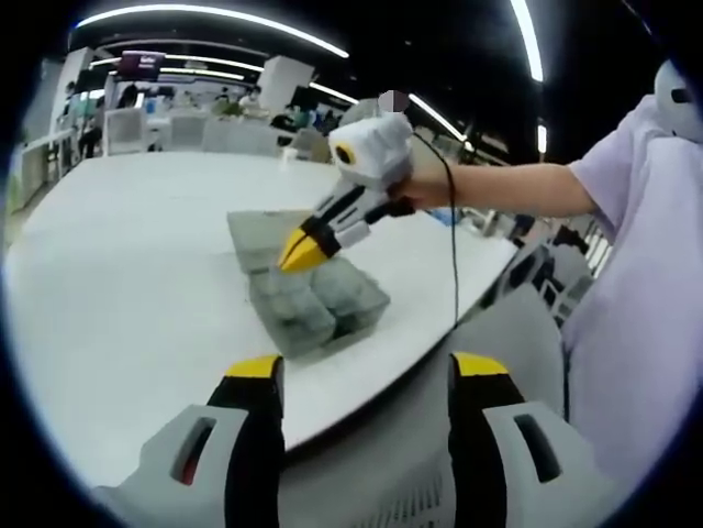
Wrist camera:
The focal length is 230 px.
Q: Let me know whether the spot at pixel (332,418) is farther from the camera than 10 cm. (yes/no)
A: yes
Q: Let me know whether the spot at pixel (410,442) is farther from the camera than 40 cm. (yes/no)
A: no
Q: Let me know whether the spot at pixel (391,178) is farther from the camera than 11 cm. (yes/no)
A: yes
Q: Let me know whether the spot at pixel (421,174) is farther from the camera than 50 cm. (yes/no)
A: no
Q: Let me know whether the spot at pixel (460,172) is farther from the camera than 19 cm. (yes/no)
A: yes
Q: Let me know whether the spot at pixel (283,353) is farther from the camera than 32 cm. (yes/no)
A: no
